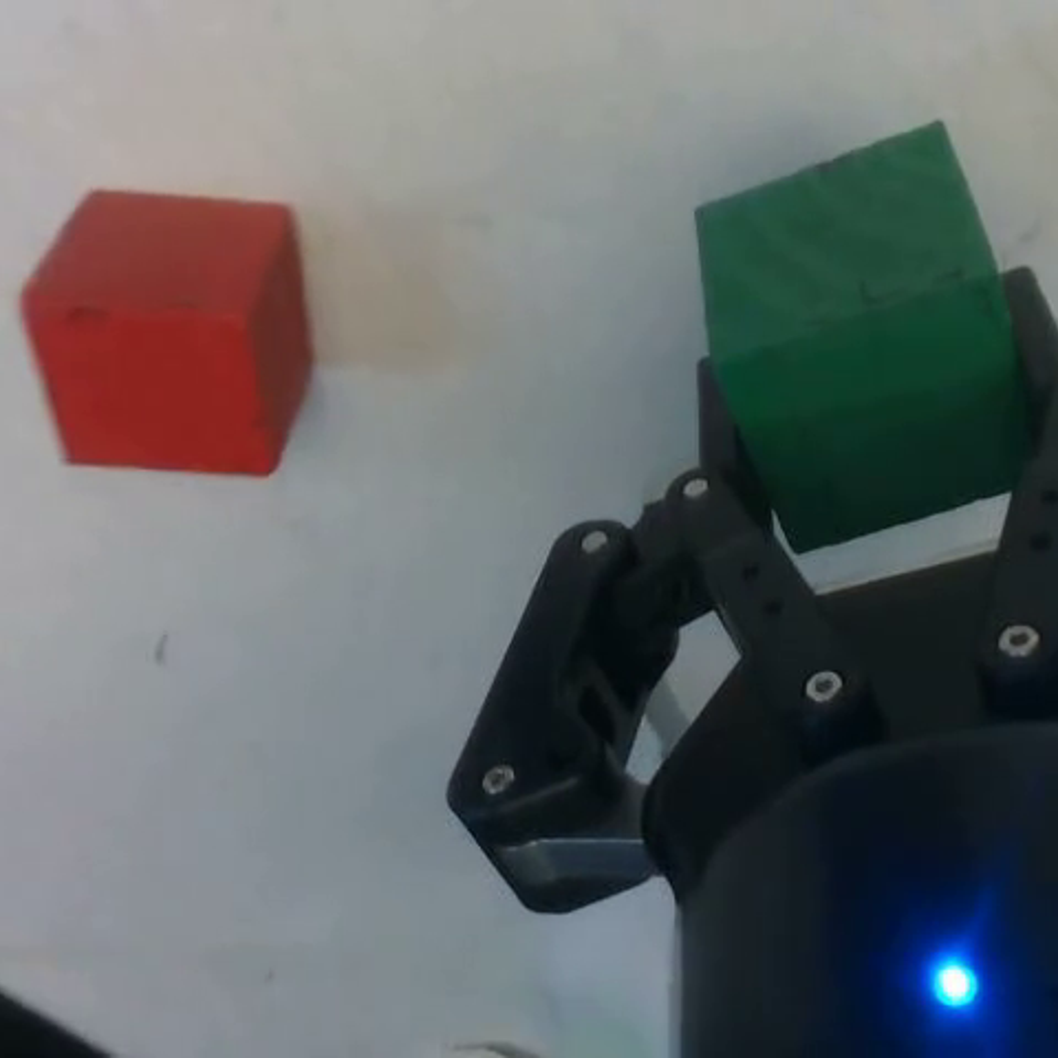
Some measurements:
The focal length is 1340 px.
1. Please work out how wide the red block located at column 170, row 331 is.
0.070 m
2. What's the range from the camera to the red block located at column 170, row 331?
0.297 m
